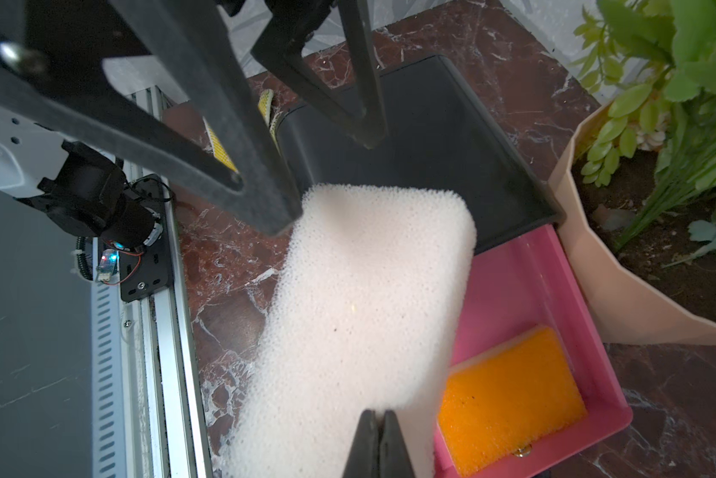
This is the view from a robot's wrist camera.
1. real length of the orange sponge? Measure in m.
about 0.11 metres
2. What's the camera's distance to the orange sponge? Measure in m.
about 0.23 metres
